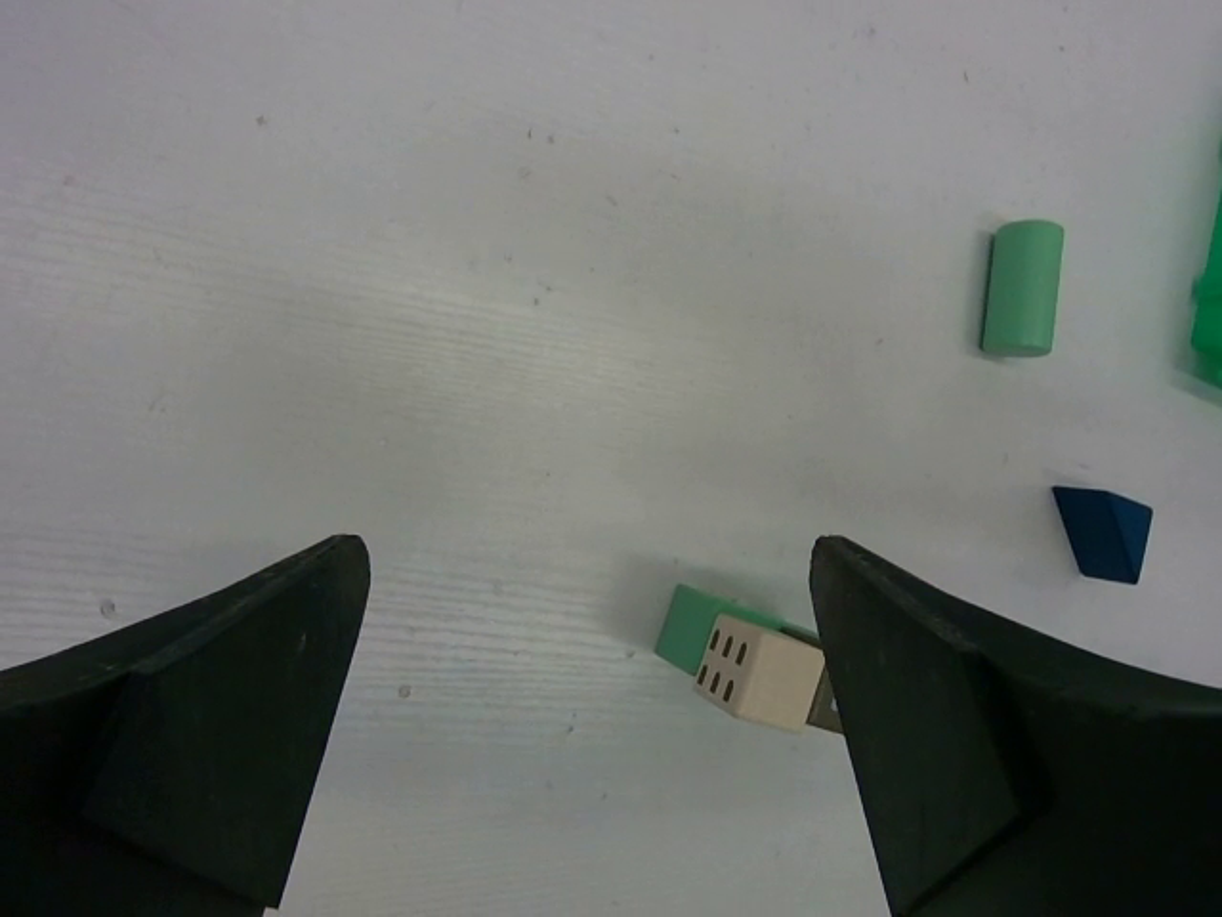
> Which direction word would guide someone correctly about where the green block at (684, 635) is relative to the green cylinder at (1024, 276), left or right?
Left.
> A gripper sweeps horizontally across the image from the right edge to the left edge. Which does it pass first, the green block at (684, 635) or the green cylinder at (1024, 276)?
The green cylinder.
